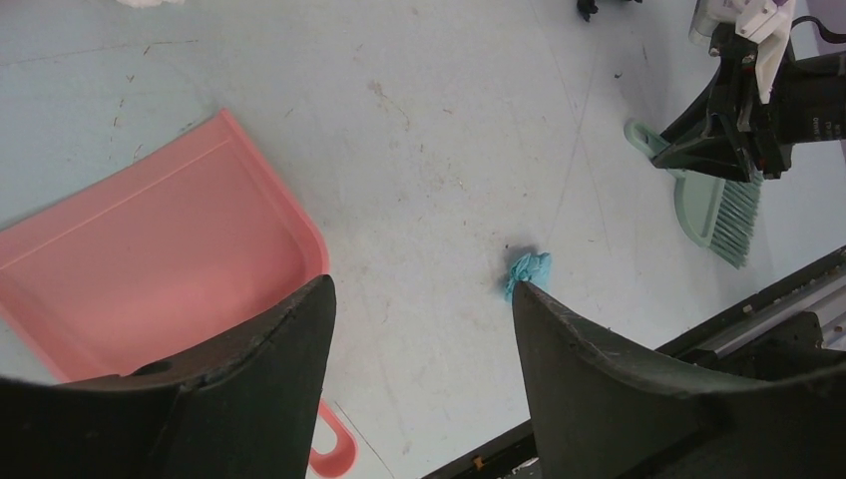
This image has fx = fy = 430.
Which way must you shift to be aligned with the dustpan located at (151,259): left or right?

Should be left.

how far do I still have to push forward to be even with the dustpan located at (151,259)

Looks like 6.2cm.

